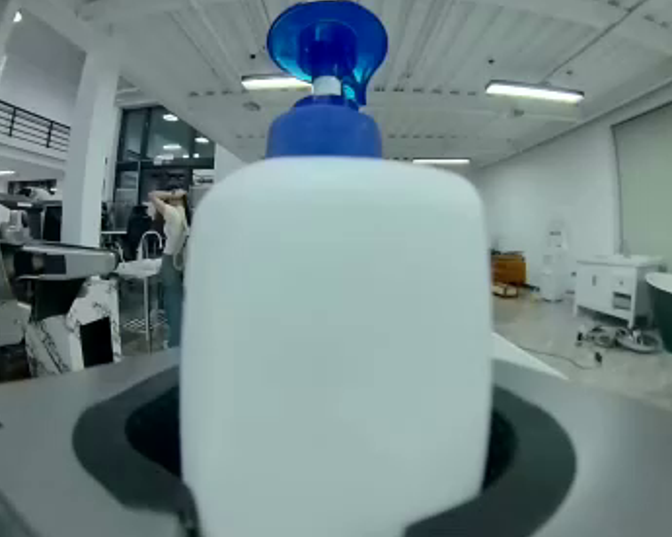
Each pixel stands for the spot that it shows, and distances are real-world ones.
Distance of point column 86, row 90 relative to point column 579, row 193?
609 centimeters

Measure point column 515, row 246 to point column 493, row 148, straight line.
196 centimeters

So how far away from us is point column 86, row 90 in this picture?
161 centimeters

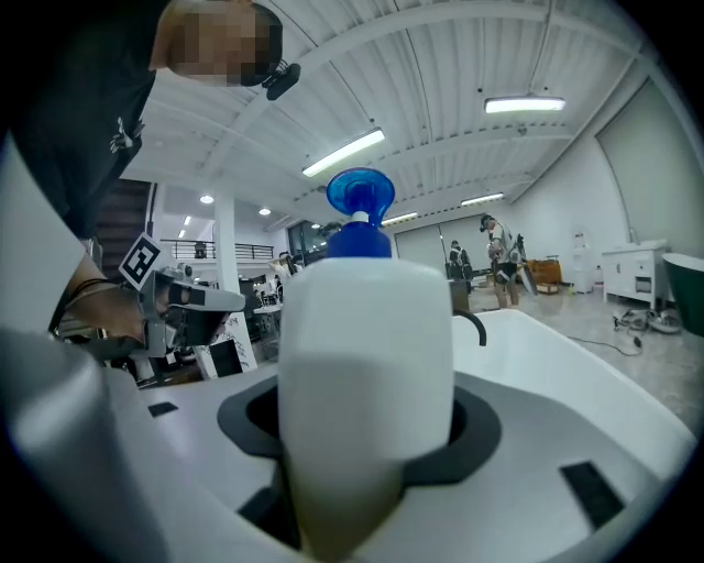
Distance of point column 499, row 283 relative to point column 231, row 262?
363 centimeters

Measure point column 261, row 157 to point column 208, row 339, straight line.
270 centimeters

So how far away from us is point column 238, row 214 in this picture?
681 centimeters

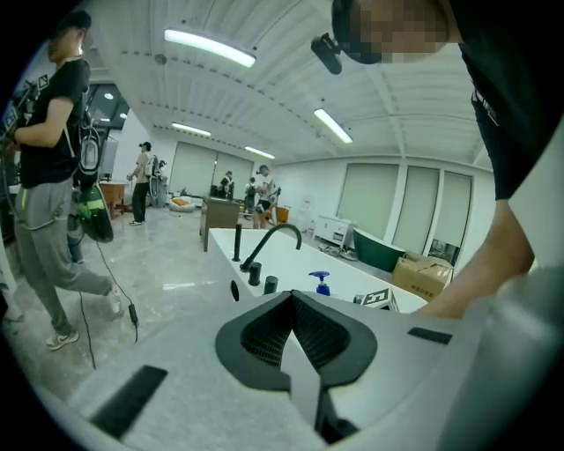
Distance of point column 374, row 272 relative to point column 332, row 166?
338 centimeters

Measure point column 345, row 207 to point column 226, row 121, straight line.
429 centimeters

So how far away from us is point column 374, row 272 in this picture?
223 centimeters

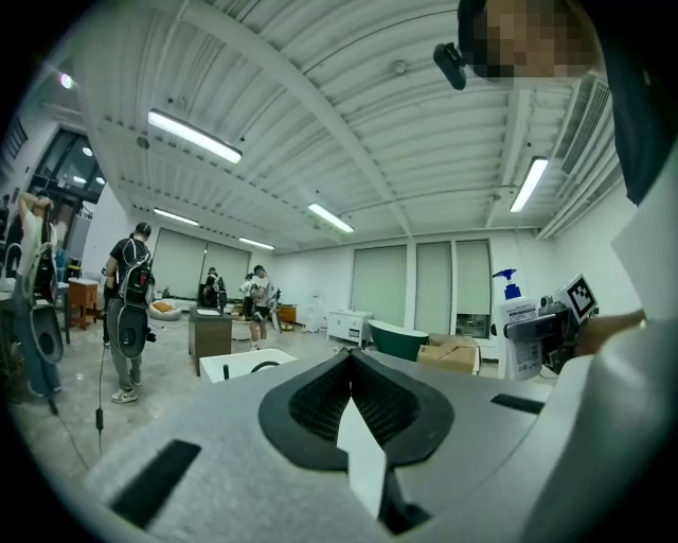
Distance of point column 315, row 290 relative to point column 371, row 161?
396 centimeters

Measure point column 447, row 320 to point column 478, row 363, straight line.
173 centimeters

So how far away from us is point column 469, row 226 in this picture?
278 centimeters

